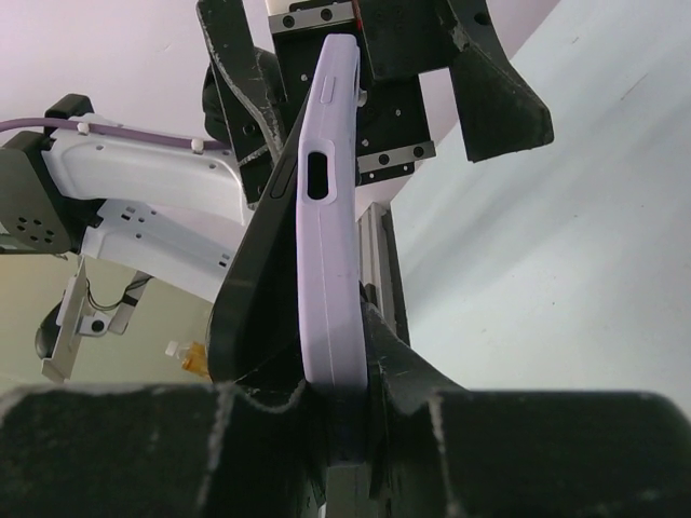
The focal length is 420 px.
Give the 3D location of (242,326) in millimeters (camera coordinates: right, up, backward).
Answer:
(-26, -15, -100)

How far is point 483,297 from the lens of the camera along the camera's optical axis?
0.395 m

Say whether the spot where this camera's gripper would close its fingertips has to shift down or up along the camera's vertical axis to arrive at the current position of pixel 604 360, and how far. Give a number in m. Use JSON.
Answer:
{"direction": "down", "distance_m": 0.047}

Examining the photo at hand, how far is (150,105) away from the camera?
651 mm

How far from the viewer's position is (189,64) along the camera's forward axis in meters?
0.607

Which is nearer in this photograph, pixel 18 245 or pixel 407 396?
pixel 407 396

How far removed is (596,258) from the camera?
30.6 cm

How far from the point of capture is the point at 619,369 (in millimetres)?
257

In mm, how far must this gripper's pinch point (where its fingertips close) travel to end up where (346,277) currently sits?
59

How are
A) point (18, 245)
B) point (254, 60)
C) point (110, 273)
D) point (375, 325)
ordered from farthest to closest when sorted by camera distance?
point (110, 273) → point (18, 245) → point (254, 60) → point (375, 325)

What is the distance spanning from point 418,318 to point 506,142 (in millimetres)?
324

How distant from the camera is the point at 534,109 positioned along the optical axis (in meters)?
0.148

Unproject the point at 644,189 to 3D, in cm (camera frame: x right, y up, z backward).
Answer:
(21.0, 5.1, -29.8)

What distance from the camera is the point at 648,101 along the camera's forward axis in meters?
0.329

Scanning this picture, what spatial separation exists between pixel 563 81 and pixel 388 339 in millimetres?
448

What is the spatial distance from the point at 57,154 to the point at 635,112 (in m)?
0.461

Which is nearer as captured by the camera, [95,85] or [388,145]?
[388,145]

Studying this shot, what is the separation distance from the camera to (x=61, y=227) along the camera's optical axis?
37.0cm

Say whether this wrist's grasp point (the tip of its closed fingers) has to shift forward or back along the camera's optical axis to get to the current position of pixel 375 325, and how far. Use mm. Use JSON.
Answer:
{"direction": "back", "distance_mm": 33}

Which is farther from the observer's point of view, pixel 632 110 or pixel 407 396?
pixel 632 110

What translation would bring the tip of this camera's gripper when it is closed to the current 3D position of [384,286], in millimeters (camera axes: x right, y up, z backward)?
(48, -17, -425)

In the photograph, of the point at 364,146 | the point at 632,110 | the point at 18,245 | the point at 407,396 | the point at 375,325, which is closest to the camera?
the point at 407,396

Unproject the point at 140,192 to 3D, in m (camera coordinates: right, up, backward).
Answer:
(-0.176, 0.058, -0.353)

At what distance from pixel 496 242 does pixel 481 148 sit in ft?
0.775

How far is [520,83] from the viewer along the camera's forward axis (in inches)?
6.06

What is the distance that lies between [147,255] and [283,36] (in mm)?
284

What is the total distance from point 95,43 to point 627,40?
0.664m
